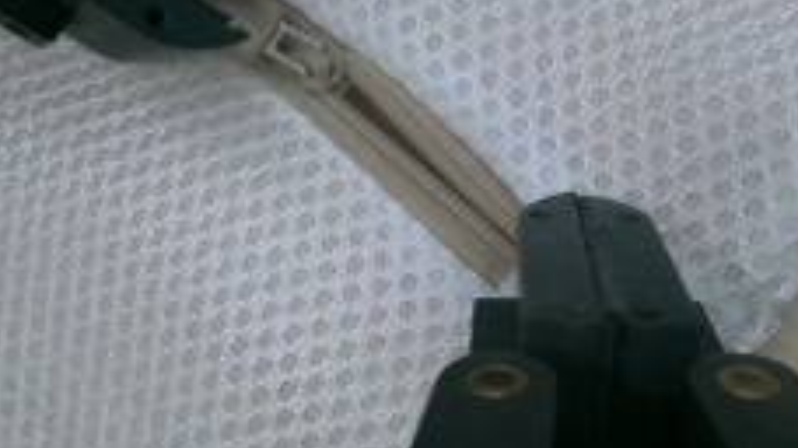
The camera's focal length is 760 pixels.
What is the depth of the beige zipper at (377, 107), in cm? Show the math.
Real span: about 1.4 cm
Opposite edges: (340, 150), (398, 85)
Span in pixels = sqrt((398 - 340)^2 + (150 - 85)^2) = 87 px
Depth = focal length * real span / span in pixels = 760 * 1.4 / 87 = 12.2 cm
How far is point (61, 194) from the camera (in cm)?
12.9
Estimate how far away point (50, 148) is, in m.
0.131
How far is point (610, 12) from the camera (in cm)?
11.7
